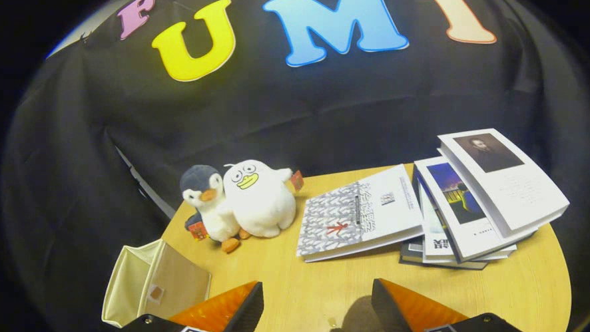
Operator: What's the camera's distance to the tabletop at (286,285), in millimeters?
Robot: Roughly 368 millimeters from the viewpoint.
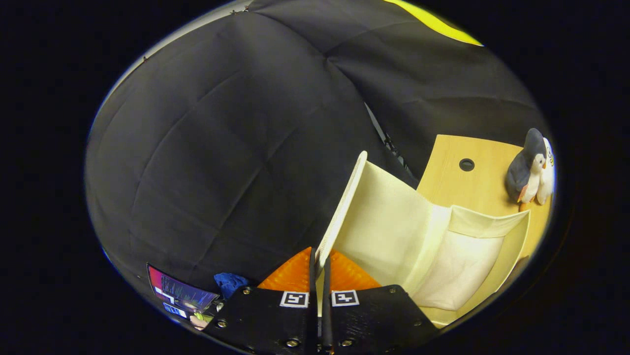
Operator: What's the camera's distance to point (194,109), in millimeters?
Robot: Roughly 372 millimeters from the viewpoint.
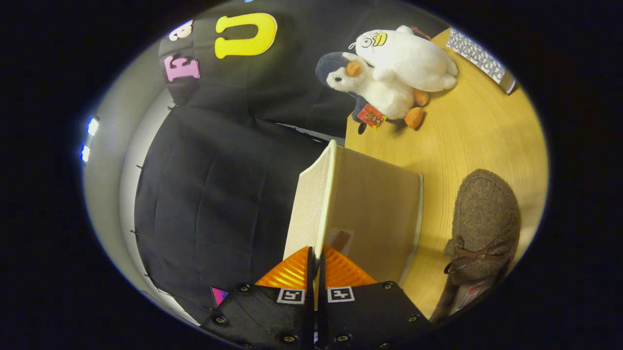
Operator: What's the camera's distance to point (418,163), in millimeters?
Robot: Roughly 262 millimeters from the viewpoint.
